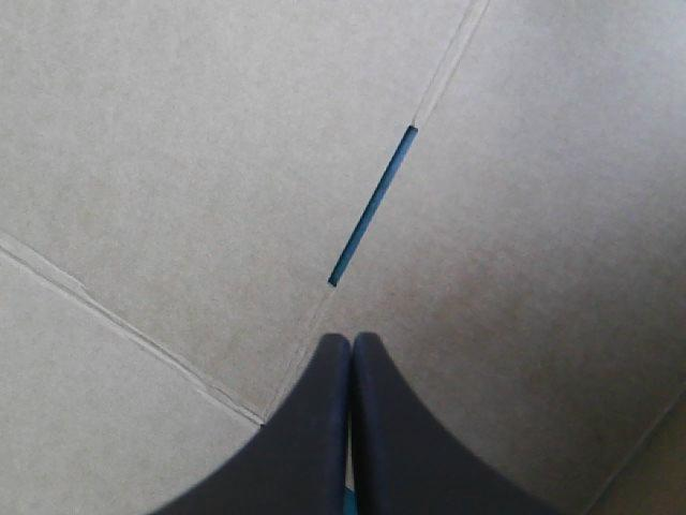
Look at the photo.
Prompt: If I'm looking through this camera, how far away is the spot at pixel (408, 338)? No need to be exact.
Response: 181 mm.

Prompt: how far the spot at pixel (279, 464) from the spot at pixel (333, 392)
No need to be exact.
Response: 22 mm.

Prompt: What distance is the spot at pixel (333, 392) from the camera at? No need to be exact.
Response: 91 mm.

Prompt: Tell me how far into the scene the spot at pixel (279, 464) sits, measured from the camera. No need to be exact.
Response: 70 mm.

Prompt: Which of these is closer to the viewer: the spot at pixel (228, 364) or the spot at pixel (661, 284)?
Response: The spot at pixel (661, 284).

